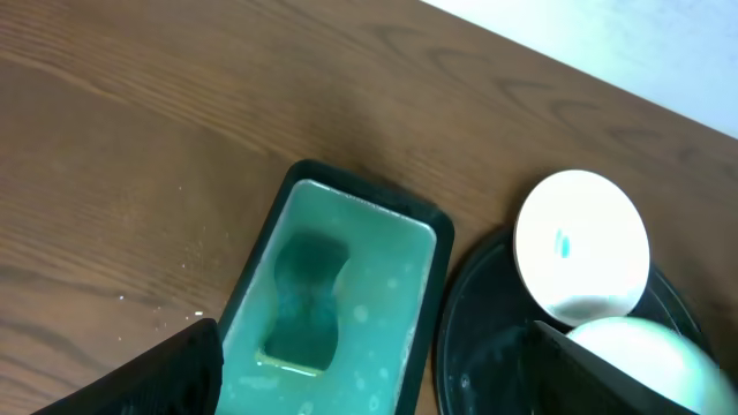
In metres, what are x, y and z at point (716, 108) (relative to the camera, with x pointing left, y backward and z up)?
(-0.550, -0.591, 0.158)

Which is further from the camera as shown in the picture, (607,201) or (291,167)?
(607,201)

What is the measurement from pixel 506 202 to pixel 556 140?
0.466 ft

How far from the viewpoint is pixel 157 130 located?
0.399m

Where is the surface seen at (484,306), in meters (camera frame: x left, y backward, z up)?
(-0.124, -0.410, -0.107)

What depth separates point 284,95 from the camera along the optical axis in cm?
45.2

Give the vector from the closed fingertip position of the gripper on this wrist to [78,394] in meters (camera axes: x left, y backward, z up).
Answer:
(0.045, 0.037, 0.004)

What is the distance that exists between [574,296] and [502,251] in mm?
101

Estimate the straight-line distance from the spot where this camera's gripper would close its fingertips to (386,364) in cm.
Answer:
29.4

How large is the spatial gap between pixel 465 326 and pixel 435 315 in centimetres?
3.9

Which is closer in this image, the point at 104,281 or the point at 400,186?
the point at 104,281

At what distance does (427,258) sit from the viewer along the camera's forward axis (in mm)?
412

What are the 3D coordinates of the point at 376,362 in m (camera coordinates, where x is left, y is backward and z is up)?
(-0.005, -0.362, -0.150)

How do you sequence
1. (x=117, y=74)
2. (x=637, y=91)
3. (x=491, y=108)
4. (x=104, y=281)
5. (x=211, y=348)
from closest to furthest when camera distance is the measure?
1. (x=211, y=348)
2. (x=104, y=281)
3. (x=117, y=74)
4. (x=491, y=108)
5. (x=637, y=91)

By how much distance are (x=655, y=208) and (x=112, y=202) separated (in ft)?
2.236

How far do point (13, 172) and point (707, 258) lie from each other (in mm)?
834

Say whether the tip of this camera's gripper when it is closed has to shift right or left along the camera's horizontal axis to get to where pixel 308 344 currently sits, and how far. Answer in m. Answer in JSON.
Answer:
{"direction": "left", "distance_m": 0.059}

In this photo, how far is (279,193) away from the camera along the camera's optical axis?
0.385m

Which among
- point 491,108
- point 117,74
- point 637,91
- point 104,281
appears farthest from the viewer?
point 637,91

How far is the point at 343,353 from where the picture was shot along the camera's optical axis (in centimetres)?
35.8

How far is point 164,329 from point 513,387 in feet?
1.138

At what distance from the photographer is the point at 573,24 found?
0.536 metres

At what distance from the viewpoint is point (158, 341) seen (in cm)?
33.2

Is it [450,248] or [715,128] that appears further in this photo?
[715,128]

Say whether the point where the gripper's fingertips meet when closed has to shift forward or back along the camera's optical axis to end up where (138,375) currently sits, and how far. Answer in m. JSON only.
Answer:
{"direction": "back", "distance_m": 0.031}

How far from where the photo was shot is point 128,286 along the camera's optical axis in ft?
1.118

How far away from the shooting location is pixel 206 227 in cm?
37.7
